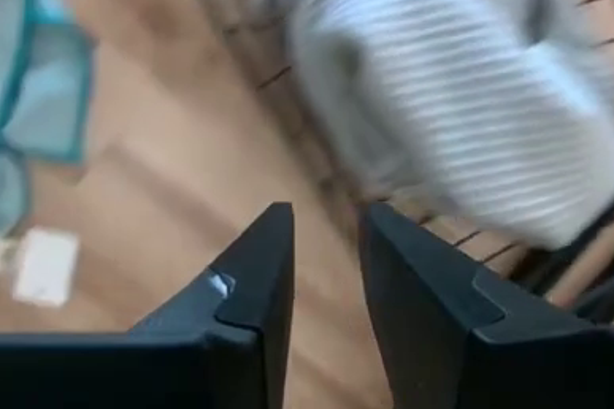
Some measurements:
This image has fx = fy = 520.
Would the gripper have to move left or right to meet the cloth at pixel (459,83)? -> right
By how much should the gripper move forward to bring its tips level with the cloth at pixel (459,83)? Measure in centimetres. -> 15.2 cm
